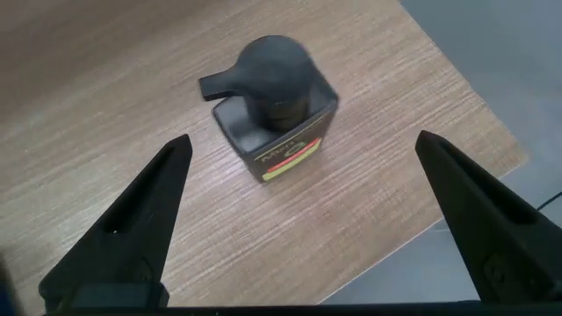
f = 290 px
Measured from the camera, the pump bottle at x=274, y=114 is 127 millimetres away.
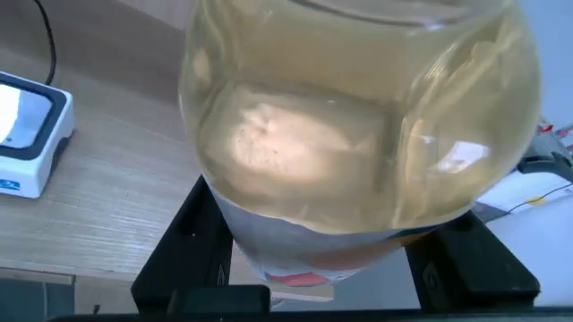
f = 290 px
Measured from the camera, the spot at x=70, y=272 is 318 millimetres away.
